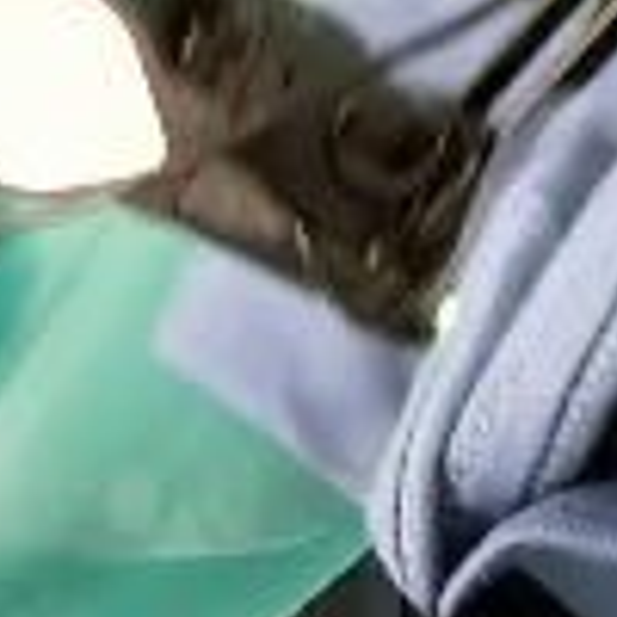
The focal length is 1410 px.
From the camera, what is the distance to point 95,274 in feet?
2.089

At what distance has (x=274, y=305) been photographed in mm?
565

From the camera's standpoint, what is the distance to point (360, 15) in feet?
1.822

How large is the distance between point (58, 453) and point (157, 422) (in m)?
0.062

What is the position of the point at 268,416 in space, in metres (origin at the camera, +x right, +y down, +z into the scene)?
(-0.016, 0.043, 0.560)

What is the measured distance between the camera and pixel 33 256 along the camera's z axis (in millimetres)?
664

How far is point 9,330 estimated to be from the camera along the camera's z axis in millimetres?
669

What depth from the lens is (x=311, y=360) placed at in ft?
1.804

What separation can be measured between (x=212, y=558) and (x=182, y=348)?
8.9 centimetres

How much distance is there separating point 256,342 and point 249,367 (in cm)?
1.0

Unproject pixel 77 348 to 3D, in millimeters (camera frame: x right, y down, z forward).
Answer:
(-104, 18, 638)

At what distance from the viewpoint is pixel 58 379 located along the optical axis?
0.643 metres

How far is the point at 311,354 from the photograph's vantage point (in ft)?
1.805

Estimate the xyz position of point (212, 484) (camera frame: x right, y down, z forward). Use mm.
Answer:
(-39, 72, 578)

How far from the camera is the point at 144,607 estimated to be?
59.4 cm

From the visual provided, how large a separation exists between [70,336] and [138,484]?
0.263 feet
